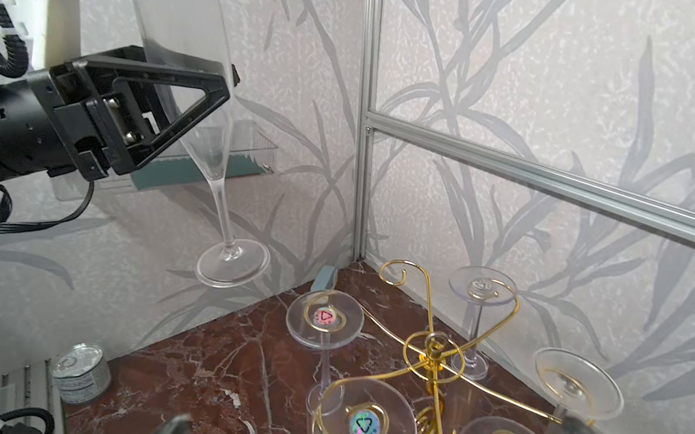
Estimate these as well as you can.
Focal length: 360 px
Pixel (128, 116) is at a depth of 24.3 cm.
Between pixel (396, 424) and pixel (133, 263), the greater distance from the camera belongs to pixel (133, 263).
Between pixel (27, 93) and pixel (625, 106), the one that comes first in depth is pixel (27, 93).
